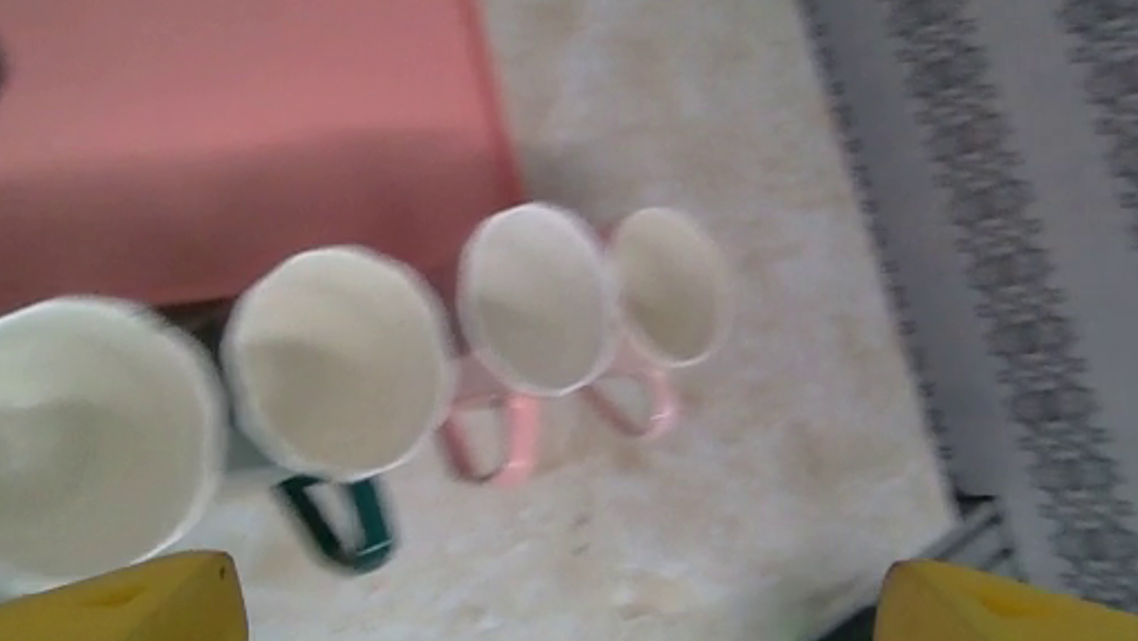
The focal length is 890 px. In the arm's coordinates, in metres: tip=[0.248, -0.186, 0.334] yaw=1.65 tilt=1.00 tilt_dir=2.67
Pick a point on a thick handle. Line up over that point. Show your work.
Thick handle: pixel (520, 411)
Where the gripper would land: (24, 593)
Gap right in the picture ≈ 0.155 m
Gap up in the picture ≈ 0.074 m
Picture right, in the arm's axes = (cos(yaw), sin(yaw)) = (cos(1.65), sin(1.65)) = (-0.079, 0.997)
Picture up, in the arm's axes = (-sin(yaw), cos(yaw)) = (-0.997, -0.079)
Move = gap right × picture right + gap up × picture up = 0.155 × (-0.079, 0.997) + 0.074 × (-0.997, -0.079) = (-0.086, 0.149) m
Goal = tip + move = (0.248, -0.186) + (-0.086, 0.149) = (0.162, -0.037) m
Distance to move = √((-0.086)² + 0.149²) = 0.172 m
Lined up to begin with (within 0.02 m)? 0.172 ≥ 0.02, so no
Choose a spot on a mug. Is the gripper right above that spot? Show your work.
Mug: pixel (63, 429)
Where the gripper would land: (24, 593)
Gap right in the picture ≈ 0.003 m
Gap up in the picture ≈ 0.062 m
Picture right, in the arm's axes = (cos(yaw), sin(yaw)) = (cos(1.65), sin(1.65)) = (-0.079, 0.997)
Picture up, in the arm's axes = (-sin(yaw), cos(yaw)) = (-0.997, -0.079)
Move = gap right × picture right + gap up × picture up = 0.003 × (-0.079, 0.997) + 0.062 × (-0.997, -0.079) = (-0.062, -0.002) m
Goal = tip + move = (0.248, -0.186) + (-0.062, -0.002) = (0.186, -0.188) m
Distance to move = √((-0.062)² + (-0.002)²) = 0.062 m
Lined up (within 0.02 m)? 0.062 ≥ 0.02, so no
